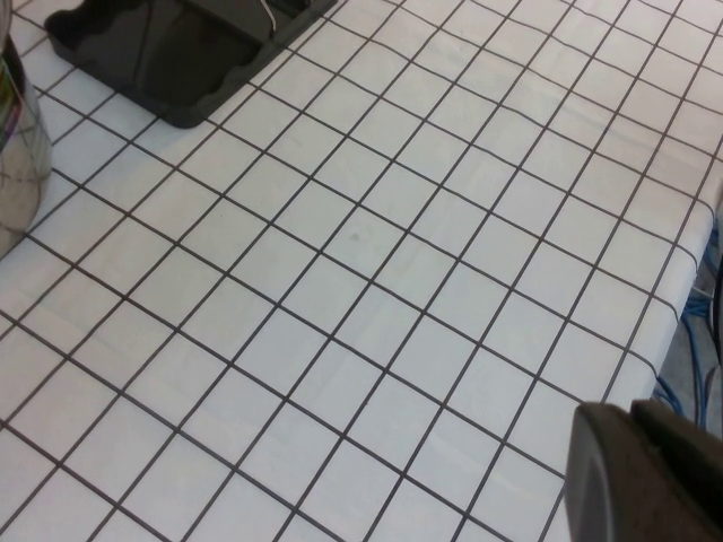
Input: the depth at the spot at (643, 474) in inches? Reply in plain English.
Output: About 3.4 inches from the camera.
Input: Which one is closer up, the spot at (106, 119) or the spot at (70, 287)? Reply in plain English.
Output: Should be the spot at (70, 287).
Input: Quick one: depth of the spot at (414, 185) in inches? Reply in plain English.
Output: Depth: 19.2 inches.
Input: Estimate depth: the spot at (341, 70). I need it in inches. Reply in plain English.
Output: It's roughly 21.4 inches from the lens.
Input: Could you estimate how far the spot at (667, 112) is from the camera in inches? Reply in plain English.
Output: Approximately 21.5 inches.
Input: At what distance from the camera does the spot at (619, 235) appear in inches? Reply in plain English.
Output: 18.9 inches or so.
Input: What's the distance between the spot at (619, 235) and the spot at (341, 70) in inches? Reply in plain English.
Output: Best guess: 9.7 inches.
